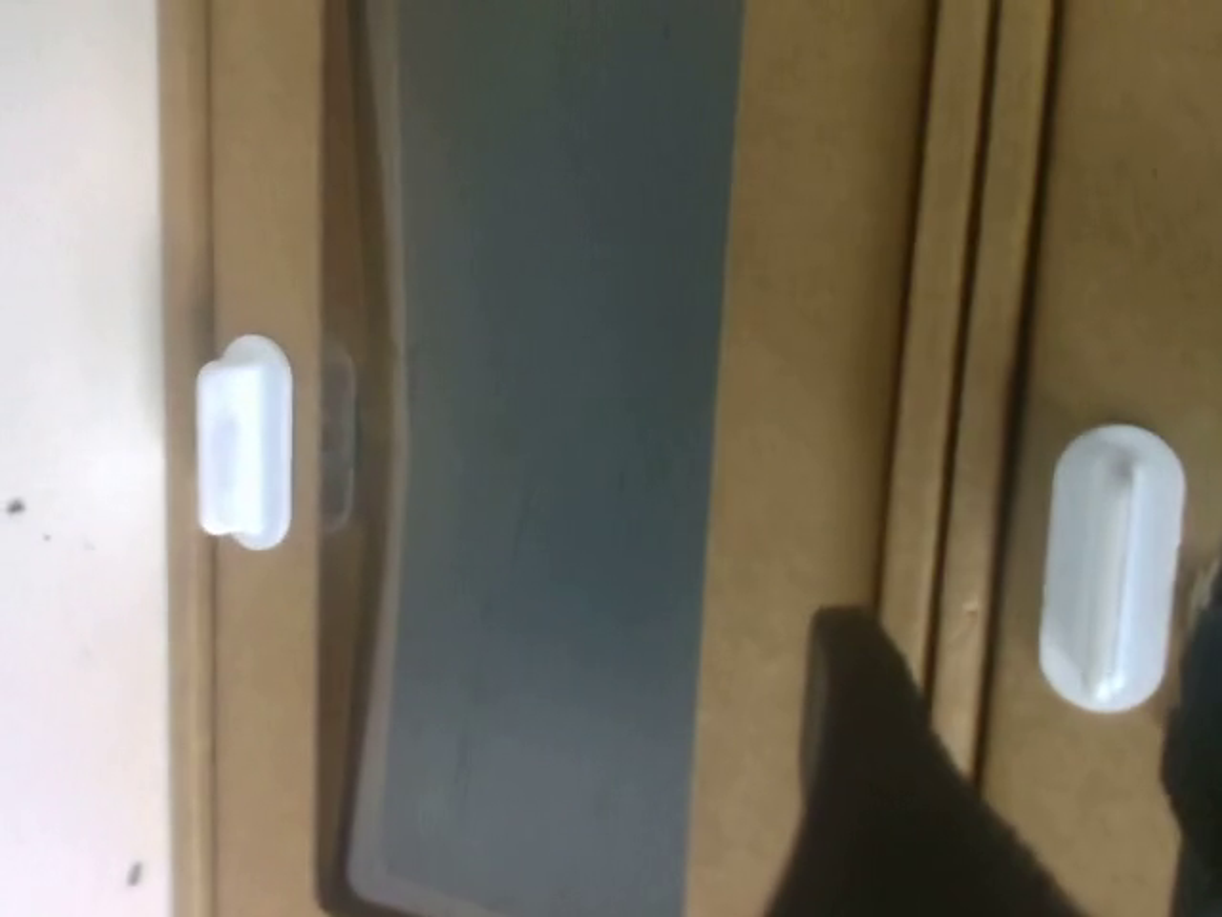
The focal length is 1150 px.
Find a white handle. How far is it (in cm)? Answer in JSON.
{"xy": [1108, 562], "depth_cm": 15.2}
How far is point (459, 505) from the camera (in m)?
0.204
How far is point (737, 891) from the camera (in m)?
0.185
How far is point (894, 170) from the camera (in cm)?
16.0
